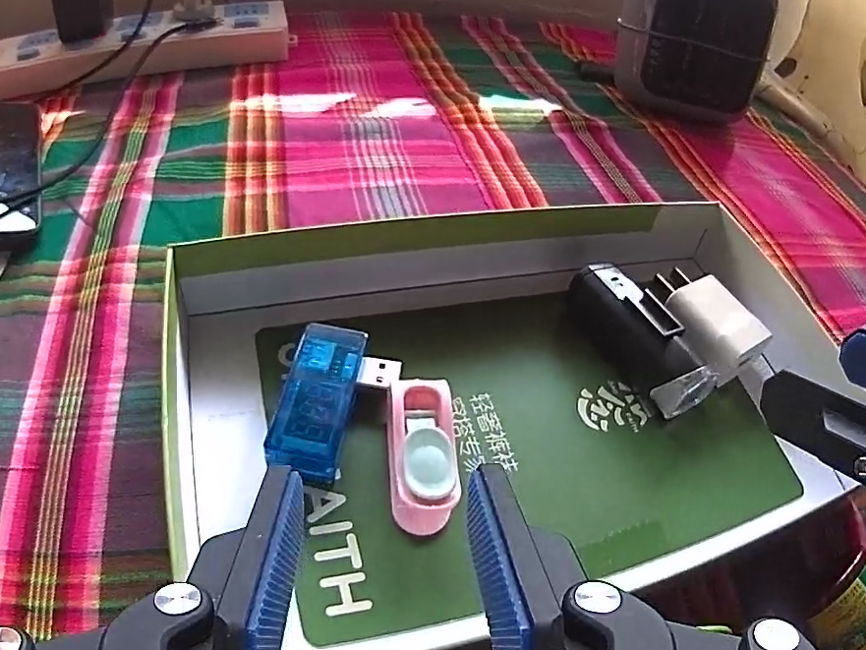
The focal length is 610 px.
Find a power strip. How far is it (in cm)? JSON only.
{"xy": [253, 32], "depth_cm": 37.8}
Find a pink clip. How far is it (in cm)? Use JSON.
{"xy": [422, 449], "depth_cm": 16.5}
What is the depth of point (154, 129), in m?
0.323
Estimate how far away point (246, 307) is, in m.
0.226
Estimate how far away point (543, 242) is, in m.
0.238
